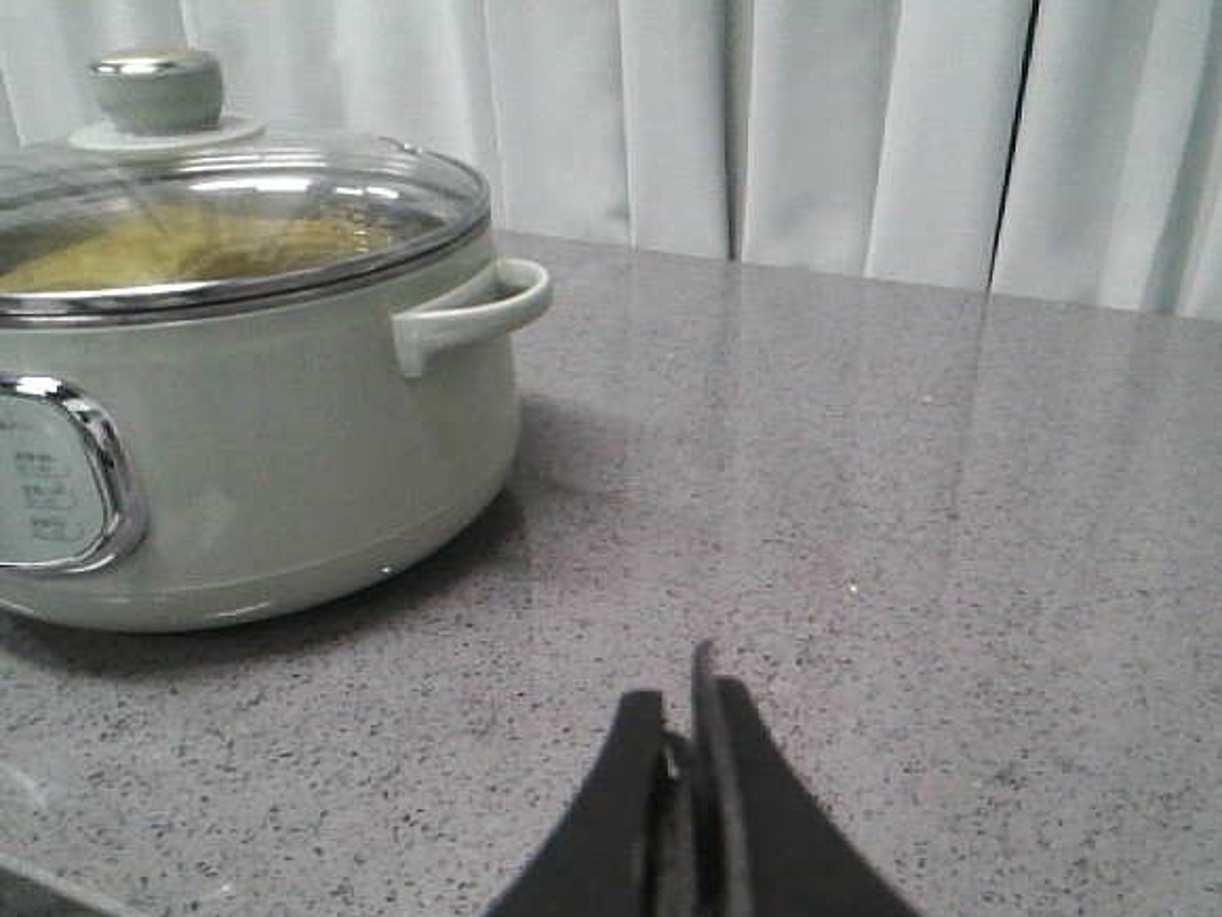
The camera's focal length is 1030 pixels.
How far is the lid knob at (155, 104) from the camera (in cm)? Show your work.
Physical span ≈ 3.2 cm
Edge pixels: (155, 47), (155, 135)
Span in pixels = 135 - 47 = 88 px
Distance = focal length · physical span / span in pixels = 1030 · 3.2 / 88 = 37.5 cm
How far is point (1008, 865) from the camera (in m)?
0.308
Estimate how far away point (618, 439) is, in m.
0.548
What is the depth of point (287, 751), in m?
0.347
